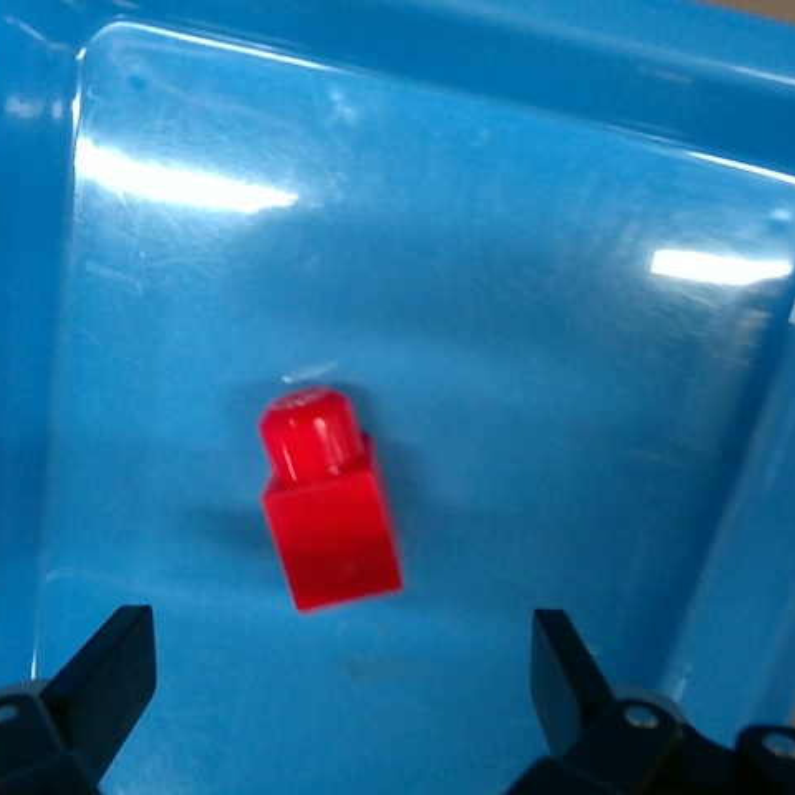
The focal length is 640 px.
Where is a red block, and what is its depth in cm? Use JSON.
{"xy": [325, 517], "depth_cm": 17.2}
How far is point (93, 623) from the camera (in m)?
0.21
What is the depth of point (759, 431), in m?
0.20
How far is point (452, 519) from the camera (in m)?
0.20
